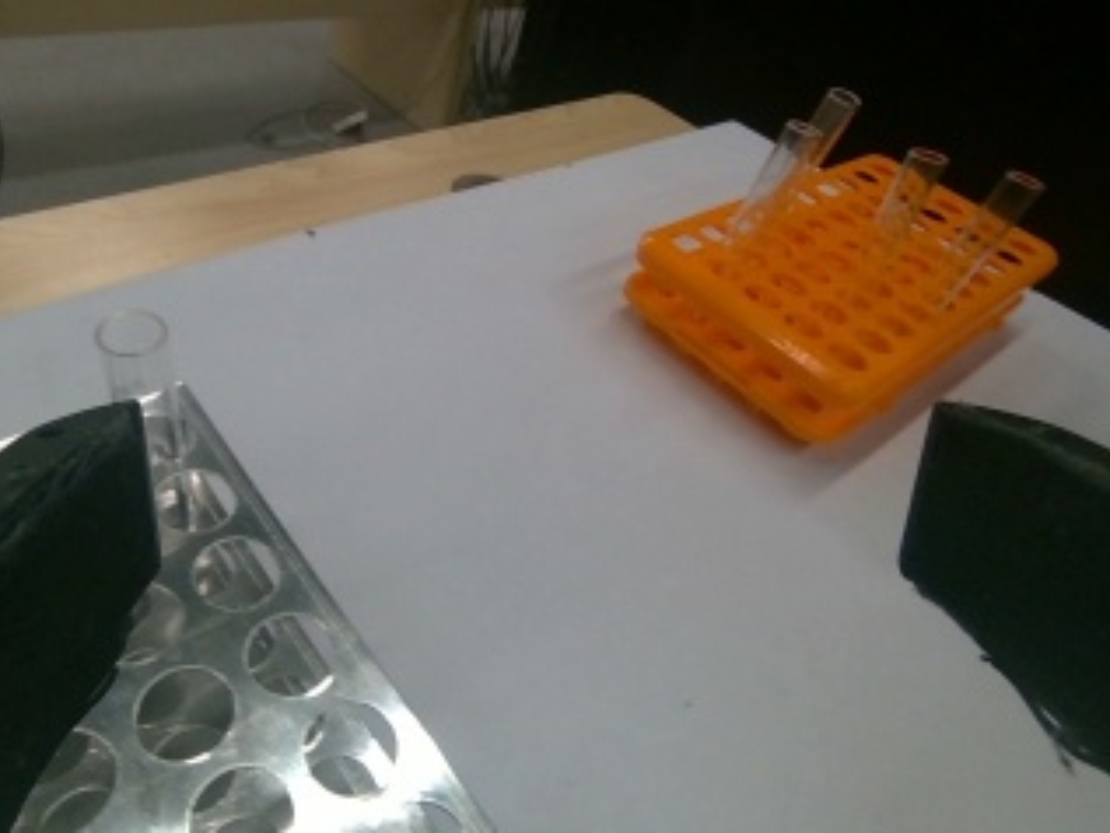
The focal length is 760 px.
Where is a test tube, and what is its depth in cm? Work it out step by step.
Pixel: (996, 208)
Opposite edges: (950, 276), (1028, 177)
Apparent size = sqrt((1028 - 950)**2 + (276 - 177)**2) = 126 px
Real size ~ 5.8 cm
Depth = focal length * real size / apparent size = 760 * 5.8 / 126 = 35.0 cm
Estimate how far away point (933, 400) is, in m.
0.387
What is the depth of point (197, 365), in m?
0.313
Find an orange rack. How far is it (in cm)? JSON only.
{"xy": [810, 320], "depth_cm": 33.4}
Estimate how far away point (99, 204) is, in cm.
41.4
